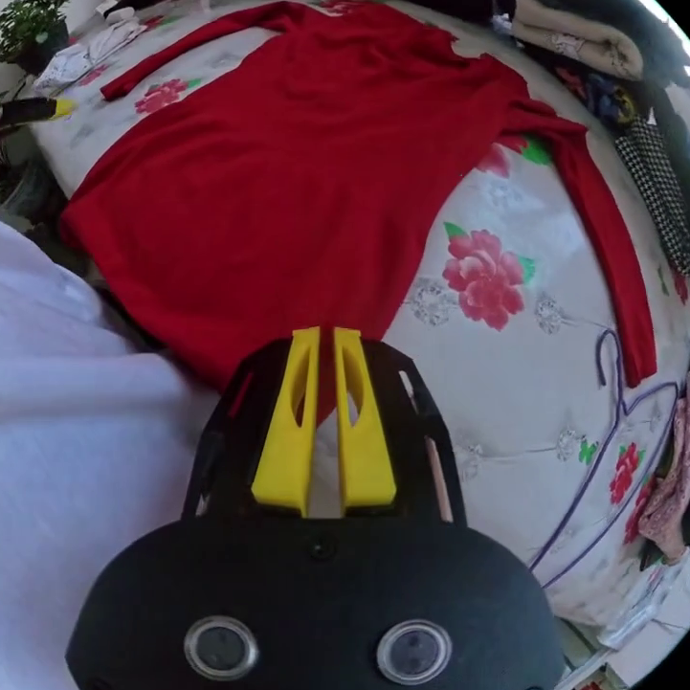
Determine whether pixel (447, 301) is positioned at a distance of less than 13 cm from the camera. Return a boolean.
False

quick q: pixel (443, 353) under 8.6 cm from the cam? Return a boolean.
False

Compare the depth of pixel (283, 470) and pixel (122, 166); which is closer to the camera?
Pixel (283, 470)

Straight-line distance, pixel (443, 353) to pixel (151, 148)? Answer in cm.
About 33.9 cm

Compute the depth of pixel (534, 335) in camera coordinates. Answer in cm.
About 20.9 cm

